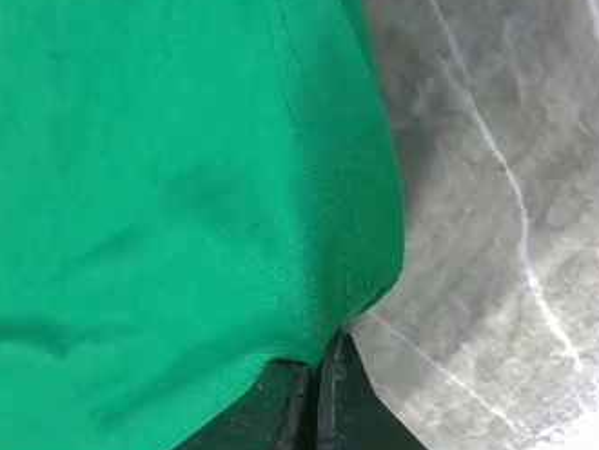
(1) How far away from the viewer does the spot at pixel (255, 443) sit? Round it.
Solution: 0.09 metres
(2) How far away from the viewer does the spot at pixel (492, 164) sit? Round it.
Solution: 0.23 metres
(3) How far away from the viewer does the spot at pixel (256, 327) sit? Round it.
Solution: 0.29 metres
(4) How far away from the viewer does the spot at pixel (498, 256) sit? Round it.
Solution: 0.23 metres
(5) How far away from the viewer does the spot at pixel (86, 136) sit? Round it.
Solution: 0.32 metres
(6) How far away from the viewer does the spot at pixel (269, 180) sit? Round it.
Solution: 0.27 metres
